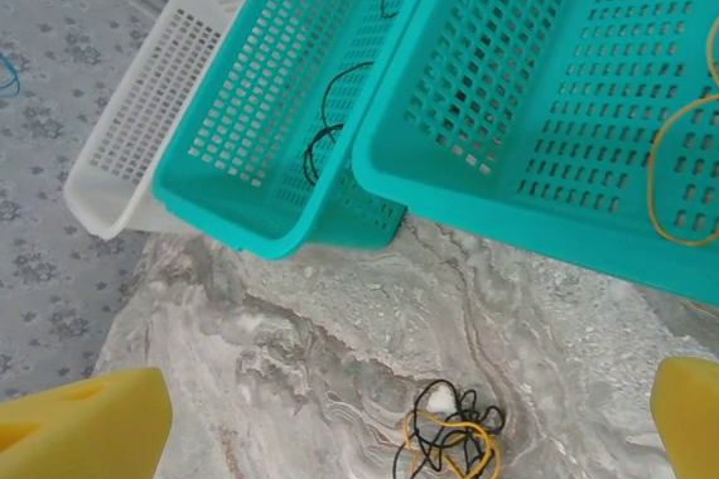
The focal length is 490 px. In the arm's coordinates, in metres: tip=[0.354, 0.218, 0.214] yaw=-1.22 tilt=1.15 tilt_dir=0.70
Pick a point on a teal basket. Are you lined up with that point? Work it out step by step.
Teal basket: at (550, 51)
Where the gripper would land if lowered vertically: (670, 461)
Gap right in the image ≈ 0.000 m
Gap up in the image ≈ 0.259 m
Image right, in the arm's axes = (cos(yaw), sin(yaw)) = (cos(-1.22), sin(-1.22)) = (0.344, -0.939)
Image up, in the arm's axes = (-sin(yaw), cos(yaw)) = (0.939, 0.344)
Move = gap right × image right + gap up × image up = 0.000 × (0.344, -0.939) + 0.259 × (0.939, 0.344) = (0.243, 0.089) m
New position = tip + move = (0.354, 0.218) + (0.243, 0.089) = (0.597, 0.307) m
Distance to move = √(0.243² + 0.089²) = 0.259 m
Lined up (within 0.02 m)? 0.259 ≥ 0.02, so no
